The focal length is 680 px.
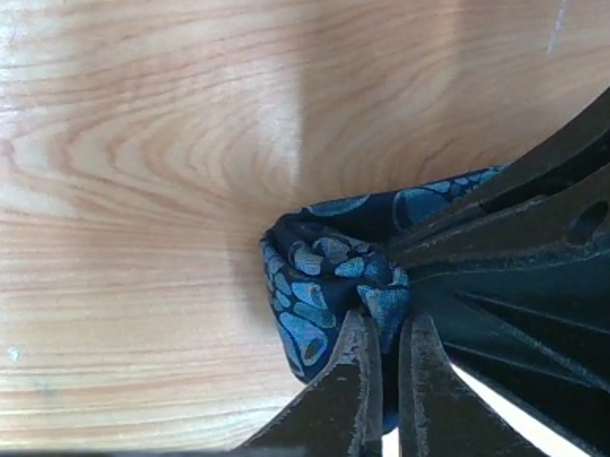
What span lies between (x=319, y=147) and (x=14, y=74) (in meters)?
0.068

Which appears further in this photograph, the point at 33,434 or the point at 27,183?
the point at 33,434

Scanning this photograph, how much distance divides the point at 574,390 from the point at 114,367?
0.113m

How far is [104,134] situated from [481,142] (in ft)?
0.319

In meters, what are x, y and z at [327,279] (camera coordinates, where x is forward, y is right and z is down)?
(0.144, 0.005, 0.011)

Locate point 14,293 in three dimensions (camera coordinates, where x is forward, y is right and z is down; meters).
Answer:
(0.167, -0.066, 0.015)

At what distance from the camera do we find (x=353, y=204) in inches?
6.88

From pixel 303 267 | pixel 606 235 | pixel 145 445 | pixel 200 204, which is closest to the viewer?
pixel 606 235

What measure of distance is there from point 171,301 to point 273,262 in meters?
0.033

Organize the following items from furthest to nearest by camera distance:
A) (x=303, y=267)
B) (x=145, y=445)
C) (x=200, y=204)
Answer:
(x=145, y=445) → (x=200, y=204) → (x=303, y=267)

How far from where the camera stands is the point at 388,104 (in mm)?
175

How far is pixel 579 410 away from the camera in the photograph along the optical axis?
142 mm

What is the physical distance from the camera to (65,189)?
161 mm

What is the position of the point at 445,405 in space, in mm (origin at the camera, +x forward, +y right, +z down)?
(90, 19, 24)

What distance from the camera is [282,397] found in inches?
7.83

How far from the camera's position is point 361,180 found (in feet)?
0.592

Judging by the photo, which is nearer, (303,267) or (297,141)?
(303,267)

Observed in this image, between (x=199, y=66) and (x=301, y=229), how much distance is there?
44 mm

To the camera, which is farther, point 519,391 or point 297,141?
point 297,141

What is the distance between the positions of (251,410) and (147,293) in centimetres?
4.8

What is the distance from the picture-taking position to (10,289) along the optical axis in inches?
6.53

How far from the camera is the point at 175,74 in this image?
0.158 m

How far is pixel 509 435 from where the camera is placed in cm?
8.0
